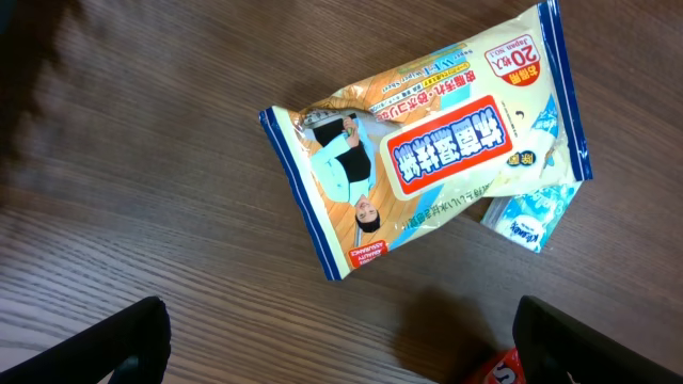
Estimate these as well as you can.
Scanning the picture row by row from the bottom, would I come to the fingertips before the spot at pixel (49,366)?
No.
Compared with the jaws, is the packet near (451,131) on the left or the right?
Pretty sure it's right.
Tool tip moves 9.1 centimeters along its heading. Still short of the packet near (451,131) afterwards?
yes
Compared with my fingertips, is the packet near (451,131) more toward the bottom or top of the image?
The packet near (451,131) is closer to the top edge than the fingertips.
